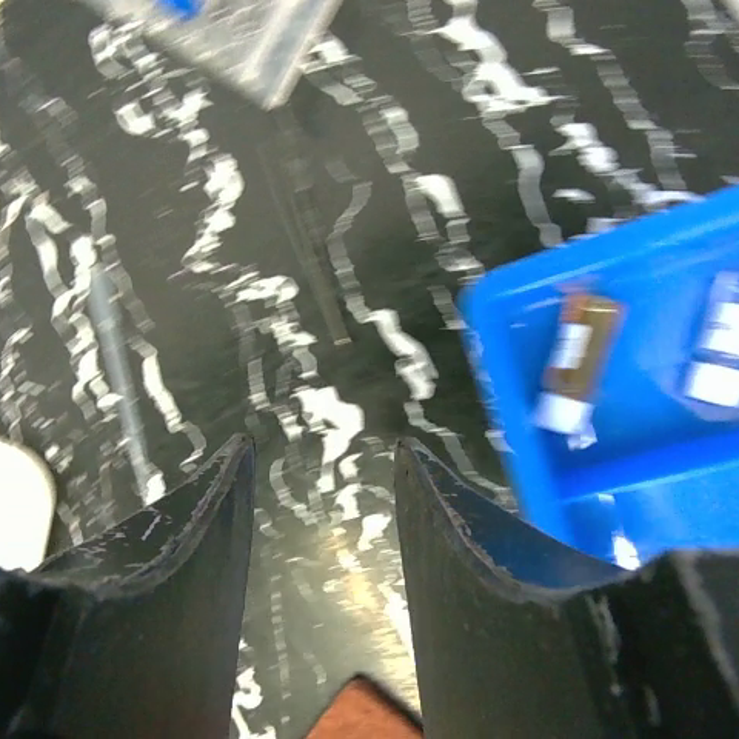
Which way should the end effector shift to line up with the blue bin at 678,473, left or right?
Right.
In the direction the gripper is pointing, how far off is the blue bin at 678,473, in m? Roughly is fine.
Around 0.04 m.
